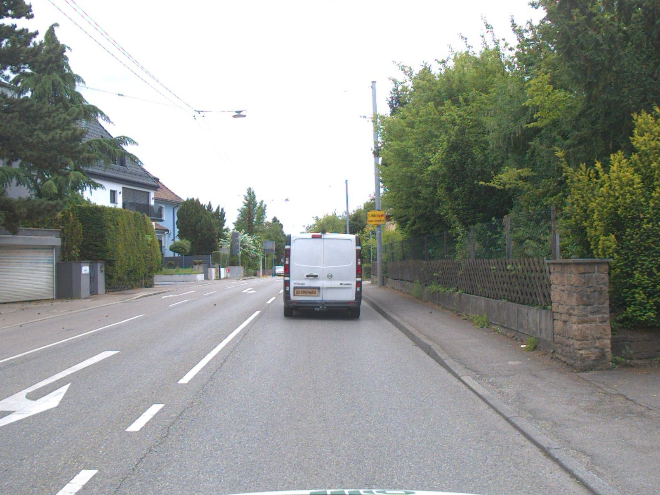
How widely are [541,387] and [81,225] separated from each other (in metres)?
23.2

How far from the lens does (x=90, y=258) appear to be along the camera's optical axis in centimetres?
2900

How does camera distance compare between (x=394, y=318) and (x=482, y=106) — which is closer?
(x=394, y=318)

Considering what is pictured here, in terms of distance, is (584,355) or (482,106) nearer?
(584,355)

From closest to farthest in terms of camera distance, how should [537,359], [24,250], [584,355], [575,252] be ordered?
1. [584,355]
2. [537,359]
3. [575,252]
4. [24,250]

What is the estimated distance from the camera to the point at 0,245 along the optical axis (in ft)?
75.5

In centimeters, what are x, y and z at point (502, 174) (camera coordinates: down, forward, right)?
(-145, 1382, 358)

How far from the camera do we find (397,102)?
22815 millimetres

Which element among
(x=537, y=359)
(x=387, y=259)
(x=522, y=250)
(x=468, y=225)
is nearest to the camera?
(x=537, y=359)

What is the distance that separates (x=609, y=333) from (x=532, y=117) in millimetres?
6386

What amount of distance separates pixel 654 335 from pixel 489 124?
693cm

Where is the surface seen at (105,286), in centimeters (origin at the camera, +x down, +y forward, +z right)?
(160, 2875, -970)

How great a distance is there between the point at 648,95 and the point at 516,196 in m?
4.69

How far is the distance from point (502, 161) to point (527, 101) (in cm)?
158

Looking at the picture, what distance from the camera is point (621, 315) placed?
28.0ft

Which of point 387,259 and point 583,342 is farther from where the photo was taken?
point 387,259

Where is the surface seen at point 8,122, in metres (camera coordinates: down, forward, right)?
(-3.82, 21.27, -10.30)

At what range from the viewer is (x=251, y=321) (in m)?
14.8

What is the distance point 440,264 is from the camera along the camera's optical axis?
55.3 ft

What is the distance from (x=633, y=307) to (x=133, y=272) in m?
27.4

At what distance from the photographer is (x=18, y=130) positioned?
21.8 meters

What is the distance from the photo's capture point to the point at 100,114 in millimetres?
33057

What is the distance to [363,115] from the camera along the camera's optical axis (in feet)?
71.8
